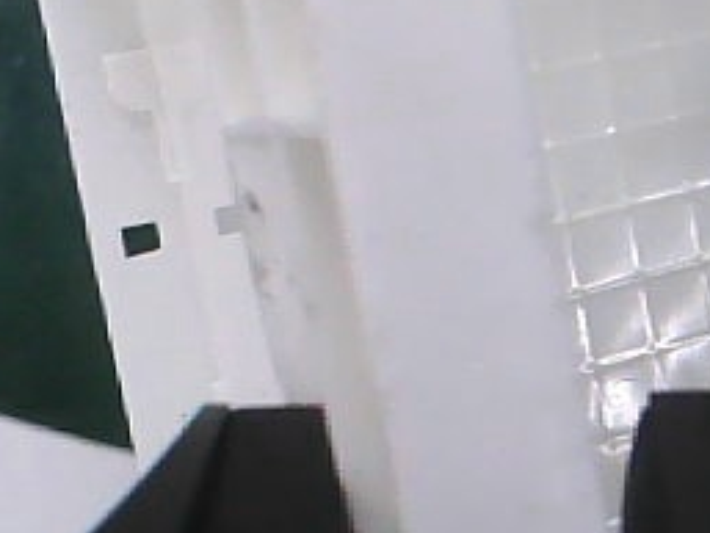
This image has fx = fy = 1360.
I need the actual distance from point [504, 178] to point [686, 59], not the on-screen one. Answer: The actual distance between point [504, 178] and point [686, 59] is close to 27.5cm.
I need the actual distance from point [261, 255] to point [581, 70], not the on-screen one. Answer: The actual distance between point [261, 255] and point [581, 70] is close to 19.5cm.
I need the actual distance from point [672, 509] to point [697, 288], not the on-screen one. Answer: The actual distance between point [672, 509] and point [697, 288] is close to 27.2cm.
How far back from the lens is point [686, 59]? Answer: Along the camera's viewing axis, point [686, 59] is 35.0cm out.
